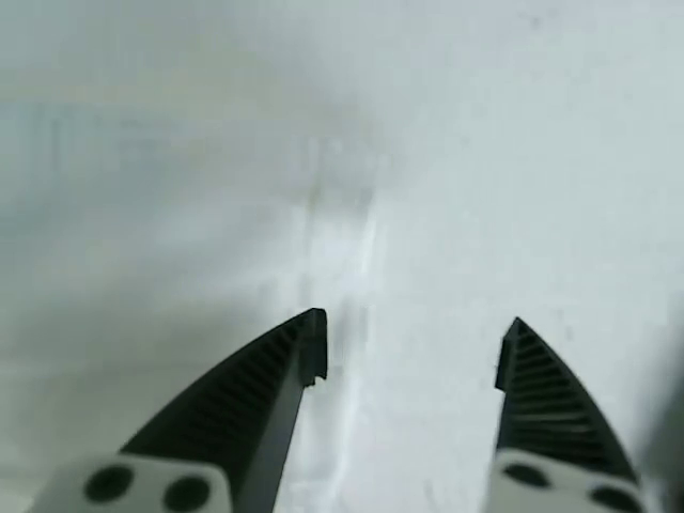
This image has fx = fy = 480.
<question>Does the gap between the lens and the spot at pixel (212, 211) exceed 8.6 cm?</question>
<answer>Yep.</answer>
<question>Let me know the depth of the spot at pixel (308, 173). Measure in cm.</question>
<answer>Around 17.1 cm.</answer>
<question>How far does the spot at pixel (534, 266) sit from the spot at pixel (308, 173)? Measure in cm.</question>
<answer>Around 8.9 cm.</answer>
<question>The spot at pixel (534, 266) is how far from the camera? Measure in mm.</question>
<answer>Around 176 mm.</answer>
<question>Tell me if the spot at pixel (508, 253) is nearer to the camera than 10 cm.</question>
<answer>Nope.</answer>
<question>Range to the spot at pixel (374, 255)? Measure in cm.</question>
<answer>Around 17.6 cm.</answer>
